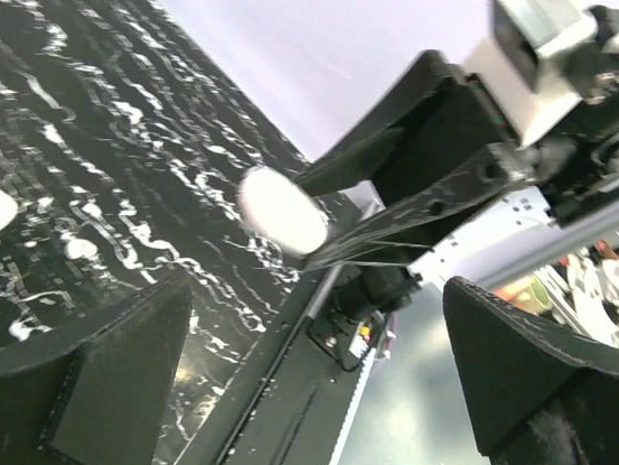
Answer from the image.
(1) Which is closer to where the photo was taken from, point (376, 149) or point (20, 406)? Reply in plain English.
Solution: For point (376, 149) versus point (20, 406), closer to the camera is point (20, 406).
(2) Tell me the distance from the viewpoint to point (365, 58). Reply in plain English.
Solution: Point (365, 58) is at a depth of 79.0 cm.
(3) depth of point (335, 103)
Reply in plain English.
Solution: The camera's distance to point (335, 103) comes out to 85.3 cm.
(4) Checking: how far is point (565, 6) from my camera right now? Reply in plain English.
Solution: From where the picture was taken, point (565, 6) is about 17.4 cm away.
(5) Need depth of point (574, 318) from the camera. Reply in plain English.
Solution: In camera coordinates, point (574, 318) has a depth of 131.8 cm.
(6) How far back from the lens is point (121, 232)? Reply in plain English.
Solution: The range from the camera to point (121, 232) is 52.2 cm.
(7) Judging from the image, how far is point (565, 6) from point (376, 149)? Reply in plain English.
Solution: Point (565, 6) and point (376, 149) sit about 11.6 cm from each other.
